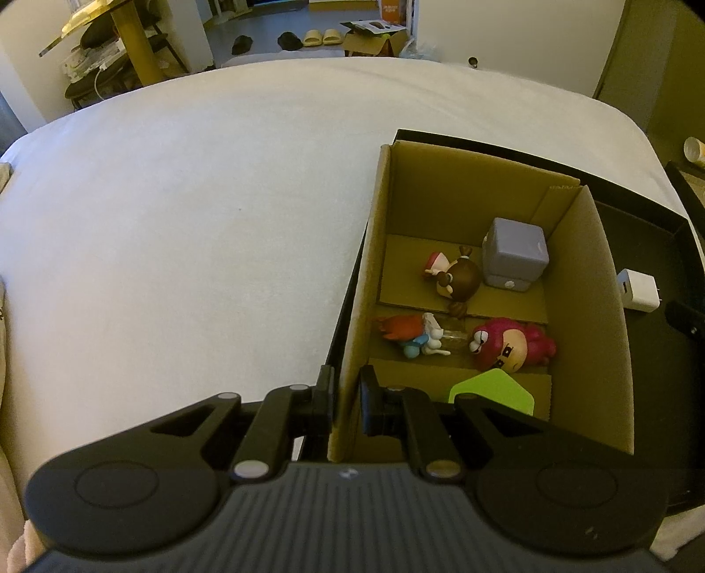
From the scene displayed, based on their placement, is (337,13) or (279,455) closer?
(279,455)

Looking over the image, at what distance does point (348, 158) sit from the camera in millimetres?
335

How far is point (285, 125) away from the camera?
1.228 ft

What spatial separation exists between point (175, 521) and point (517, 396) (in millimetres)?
169

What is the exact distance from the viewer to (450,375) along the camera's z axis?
8.06 inches

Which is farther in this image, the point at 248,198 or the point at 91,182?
the point at 91,182

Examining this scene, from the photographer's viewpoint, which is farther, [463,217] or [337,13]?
[337,13]

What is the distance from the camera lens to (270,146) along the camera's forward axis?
1.170 feet

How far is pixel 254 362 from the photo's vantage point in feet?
0.79

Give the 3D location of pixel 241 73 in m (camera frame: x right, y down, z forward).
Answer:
(-0.192, -0.396, 0.468)

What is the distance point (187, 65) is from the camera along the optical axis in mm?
1220

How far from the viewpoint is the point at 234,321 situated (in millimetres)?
257

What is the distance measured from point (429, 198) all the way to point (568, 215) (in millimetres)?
111

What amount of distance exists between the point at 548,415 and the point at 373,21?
5.326 feet

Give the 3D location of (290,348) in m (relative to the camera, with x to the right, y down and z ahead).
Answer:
(-0.044, 0.040, 0.244)

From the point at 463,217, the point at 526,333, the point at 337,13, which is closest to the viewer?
the point at 526,333

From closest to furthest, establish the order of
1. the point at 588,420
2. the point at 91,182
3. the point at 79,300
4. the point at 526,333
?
the point at 588,420 → the point at 526,333 → the point at 79,300 → the point at 91,182

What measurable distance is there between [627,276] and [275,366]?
0.33m

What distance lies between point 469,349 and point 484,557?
0.19 m

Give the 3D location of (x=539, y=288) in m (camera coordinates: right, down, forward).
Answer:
(0.159, -0.006, 0.240)

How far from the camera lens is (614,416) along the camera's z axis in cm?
12.9

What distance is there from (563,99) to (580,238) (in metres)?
0.41

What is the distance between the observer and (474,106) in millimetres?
380
